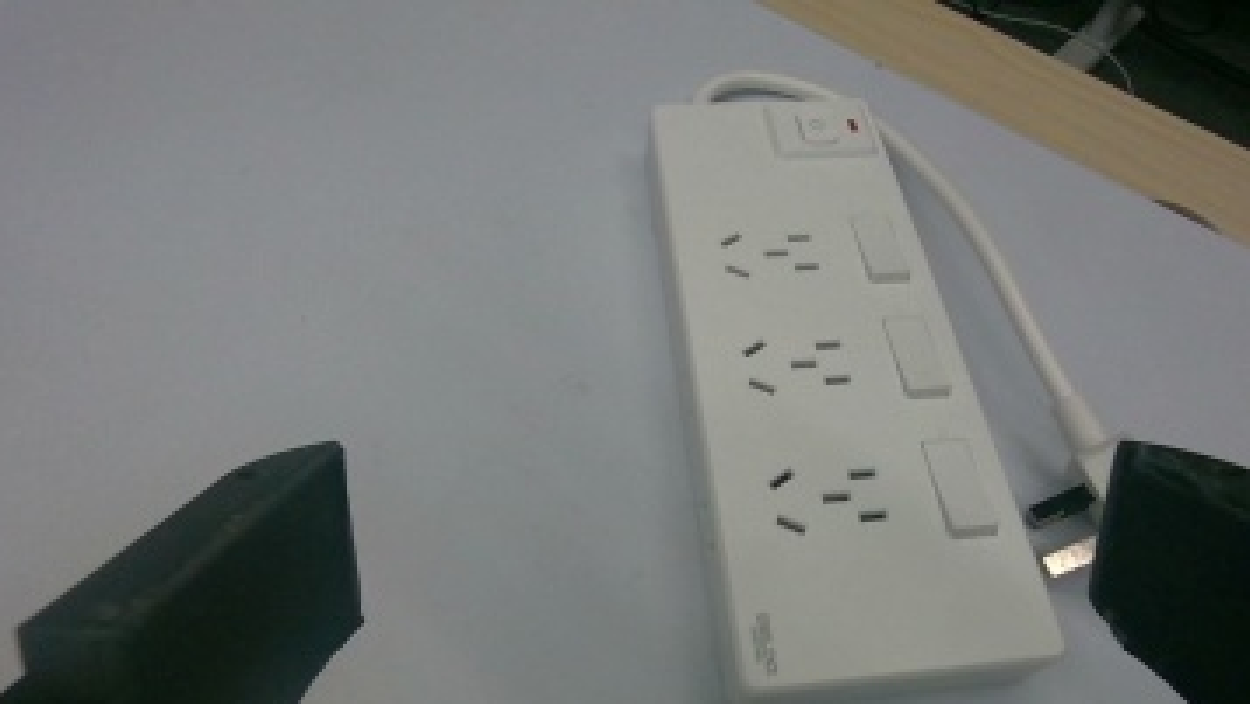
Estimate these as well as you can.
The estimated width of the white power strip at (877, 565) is 8.7 centimeters.
